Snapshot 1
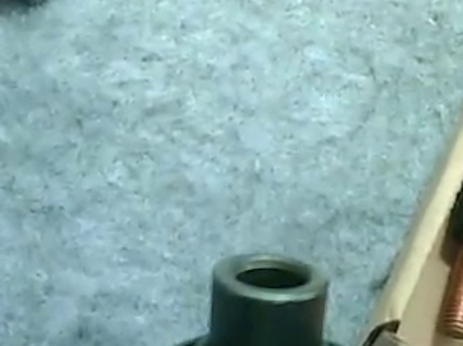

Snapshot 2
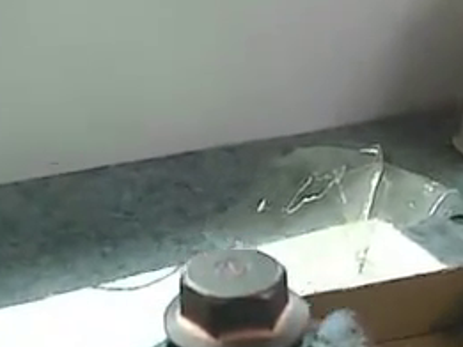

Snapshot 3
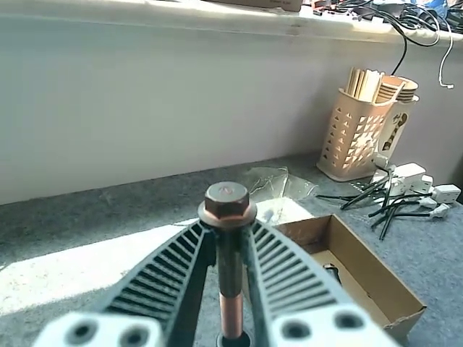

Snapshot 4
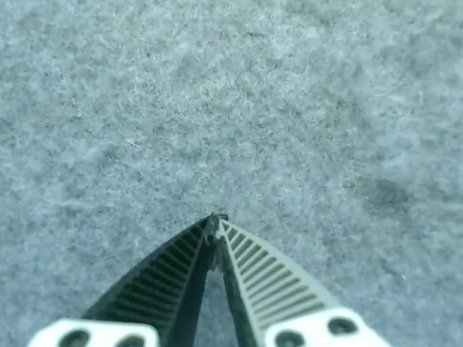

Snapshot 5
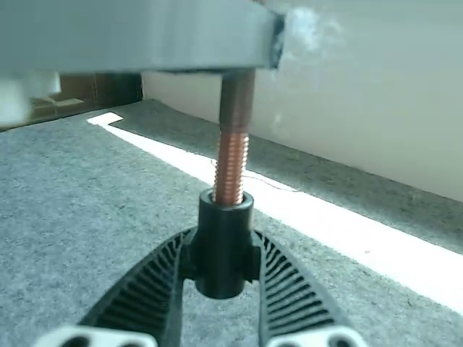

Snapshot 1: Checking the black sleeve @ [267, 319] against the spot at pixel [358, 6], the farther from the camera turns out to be the spot at pixel [358, 6].
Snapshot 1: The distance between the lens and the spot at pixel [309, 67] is 24 centimetres.
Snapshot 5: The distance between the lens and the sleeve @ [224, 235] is 11 centimetres.
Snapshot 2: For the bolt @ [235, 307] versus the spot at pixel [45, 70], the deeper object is the spot at pixel [45, 70].
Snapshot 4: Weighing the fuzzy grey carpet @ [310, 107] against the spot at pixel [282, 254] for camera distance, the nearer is the spot at pixel [282, 254].
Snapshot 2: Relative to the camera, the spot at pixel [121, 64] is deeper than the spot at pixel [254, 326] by 42 centimetres.
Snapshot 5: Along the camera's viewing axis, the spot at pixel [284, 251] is 11 centimetres out.
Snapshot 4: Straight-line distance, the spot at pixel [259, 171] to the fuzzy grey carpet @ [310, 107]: 3 centimetres.
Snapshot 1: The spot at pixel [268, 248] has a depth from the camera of 21 centimetres.
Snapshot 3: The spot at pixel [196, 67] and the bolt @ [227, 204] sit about 41 centimetres from each other.
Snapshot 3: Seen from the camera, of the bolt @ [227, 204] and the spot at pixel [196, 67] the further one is the spot at pixel [196, 67].
